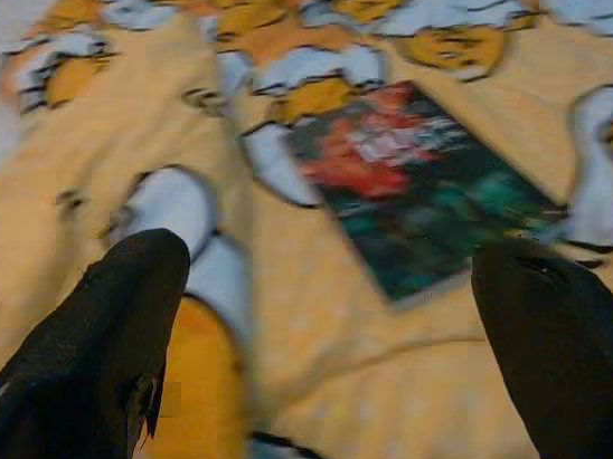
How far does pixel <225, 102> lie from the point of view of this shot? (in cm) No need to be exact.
42 cm
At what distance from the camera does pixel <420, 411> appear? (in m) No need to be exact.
0.26 m
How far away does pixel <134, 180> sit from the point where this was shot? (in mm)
332 mm
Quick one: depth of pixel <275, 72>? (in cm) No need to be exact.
49 cm
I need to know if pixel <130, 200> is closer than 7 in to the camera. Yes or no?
No
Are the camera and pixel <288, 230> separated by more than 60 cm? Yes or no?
No
